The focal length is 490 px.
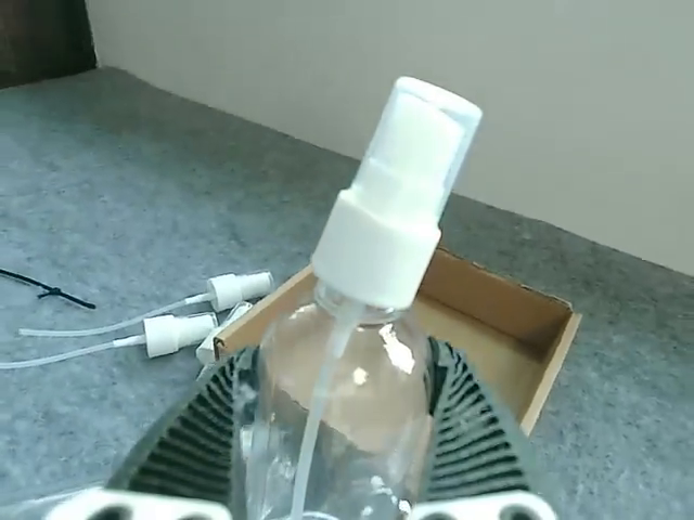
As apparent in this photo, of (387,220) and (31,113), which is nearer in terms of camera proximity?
(387,220)

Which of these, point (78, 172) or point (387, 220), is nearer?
point (387, 220)

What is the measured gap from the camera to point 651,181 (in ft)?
1.297

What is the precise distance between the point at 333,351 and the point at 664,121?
379 millimetres

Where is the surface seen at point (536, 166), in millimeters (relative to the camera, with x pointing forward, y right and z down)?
(438, 158, -85)

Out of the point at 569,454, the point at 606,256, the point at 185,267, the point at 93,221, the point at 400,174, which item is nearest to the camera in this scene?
the point at 400,174

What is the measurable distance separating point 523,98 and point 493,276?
184 millimetres

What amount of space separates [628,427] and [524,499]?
10.16 inches

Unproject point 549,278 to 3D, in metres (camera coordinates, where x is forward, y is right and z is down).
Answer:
(0.391, 0.151, 0.014)

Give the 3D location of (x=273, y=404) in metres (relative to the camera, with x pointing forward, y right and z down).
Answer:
(0.106, -0.019, 0.031)

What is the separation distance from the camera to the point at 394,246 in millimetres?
90

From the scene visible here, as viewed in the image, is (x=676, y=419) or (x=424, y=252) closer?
(x=424, y=252)

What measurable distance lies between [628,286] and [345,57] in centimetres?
33.1

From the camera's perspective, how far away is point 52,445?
0.241 metres

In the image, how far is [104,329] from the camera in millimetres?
303

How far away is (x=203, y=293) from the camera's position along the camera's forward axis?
0.339 meters

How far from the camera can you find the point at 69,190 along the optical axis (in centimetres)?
42.6

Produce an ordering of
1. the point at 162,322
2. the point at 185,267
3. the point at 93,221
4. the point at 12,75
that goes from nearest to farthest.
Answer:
the point at 162,322 < the point at 185,267 < the point at 93,221 < the point at 12,75

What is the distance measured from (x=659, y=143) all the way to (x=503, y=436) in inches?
14.88

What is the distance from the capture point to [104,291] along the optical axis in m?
0.330

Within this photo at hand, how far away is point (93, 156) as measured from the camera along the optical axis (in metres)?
0.477

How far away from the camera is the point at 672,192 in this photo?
39.1cm

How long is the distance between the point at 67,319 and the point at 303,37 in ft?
1.137
